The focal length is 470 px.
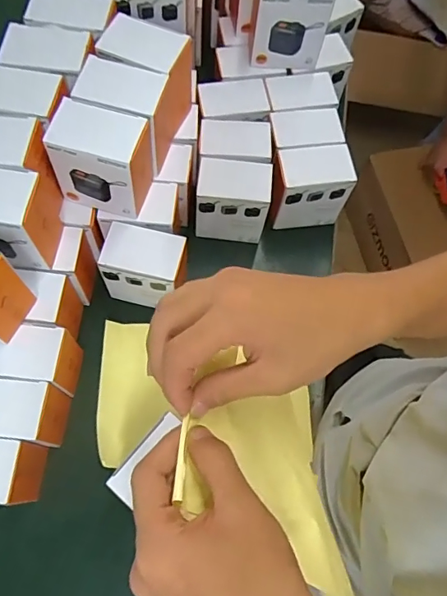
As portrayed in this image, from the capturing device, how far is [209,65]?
83.3 cm

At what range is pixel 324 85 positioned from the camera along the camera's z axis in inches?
27.57

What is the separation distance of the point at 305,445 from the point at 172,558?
140 millimetres

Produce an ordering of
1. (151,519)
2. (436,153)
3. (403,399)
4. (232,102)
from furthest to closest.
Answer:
(436,153) > (232,102) > (403,399) > (151,519)

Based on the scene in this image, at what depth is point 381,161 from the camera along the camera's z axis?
4.895ft

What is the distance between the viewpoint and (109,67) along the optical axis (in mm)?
536

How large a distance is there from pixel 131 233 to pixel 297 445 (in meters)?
0.358

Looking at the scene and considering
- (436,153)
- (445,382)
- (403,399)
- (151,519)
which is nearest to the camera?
(151,519)

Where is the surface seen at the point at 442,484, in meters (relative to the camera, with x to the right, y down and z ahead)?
(0.138, 0.118, 0.302)

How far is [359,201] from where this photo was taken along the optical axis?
4.699 ft

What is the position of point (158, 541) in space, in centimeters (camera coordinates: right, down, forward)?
(-3.3, 12.1, 23.2)

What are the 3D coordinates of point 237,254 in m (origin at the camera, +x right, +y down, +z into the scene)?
(0.022, -0.067, 0.721)

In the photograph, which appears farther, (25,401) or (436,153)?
(436,153)

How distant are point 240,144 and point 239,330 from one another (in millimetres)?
454

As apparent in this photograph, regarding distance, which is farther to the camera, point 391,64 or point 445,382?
point 391,64

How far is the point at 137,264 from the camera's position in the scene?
22.52 inches

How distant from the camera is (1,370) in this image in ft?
1.676

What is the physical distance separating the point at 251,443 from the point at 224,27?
0.656 metres

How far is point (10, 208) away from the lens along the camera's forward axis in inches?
17.82

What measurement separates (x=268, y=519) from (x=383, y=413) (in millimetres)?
254

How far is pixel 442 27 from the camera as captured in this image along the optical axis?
1479 mm

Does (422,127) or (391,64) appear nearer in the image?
(391,64)

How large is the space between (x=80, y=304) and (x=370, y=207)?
1076 mm
